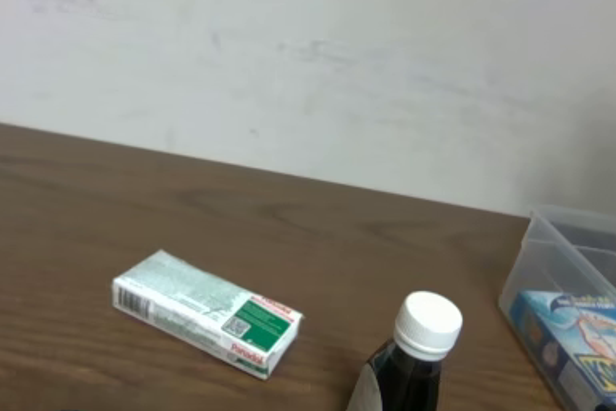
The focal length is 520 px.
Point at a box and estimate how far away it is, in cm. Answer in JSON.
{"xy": [205, 312], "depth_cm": 33.8}
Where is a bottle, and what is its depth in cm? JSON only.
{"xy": [396, 394], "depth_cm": 25.9}
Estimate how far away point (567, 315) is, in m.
0.406
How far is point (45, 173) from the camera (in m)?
0.494
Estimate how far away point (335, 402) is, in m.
0.338
